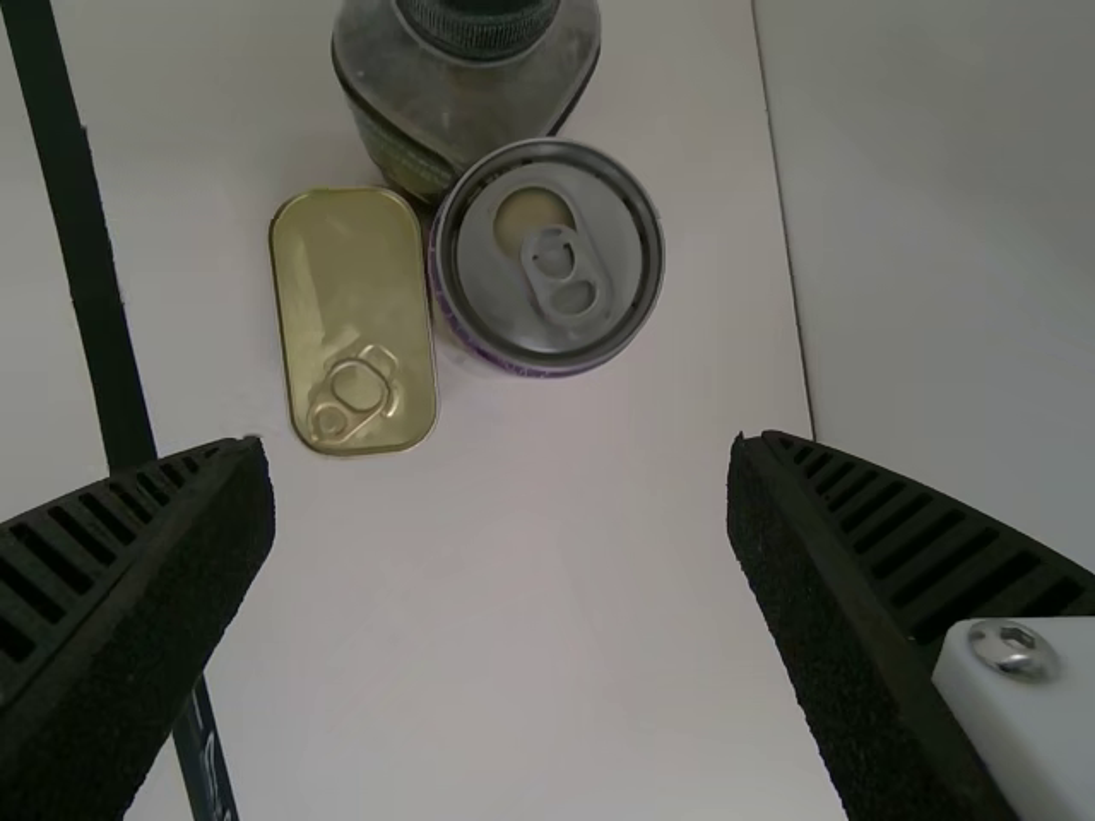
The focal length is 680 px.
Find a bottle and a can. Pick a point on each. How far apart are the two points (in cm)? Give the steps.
Bottle: at (471, 101), depth ≈ 17.1 cm
Can: at (548, 257), depth ≈ 15.9 cm
Gap in the image plane ≈ 4.7 cm
Depth gap = 17.1 - 15.9 = 1.2 cm
Straight-line distance = √(gap in the image plane² + depth gap²) = √(4.7² + 1.2²) = 4.9 cm
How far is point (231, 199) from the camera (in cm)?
28.6
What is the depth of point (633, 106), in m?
0.313
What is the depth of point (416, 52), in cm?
16.4
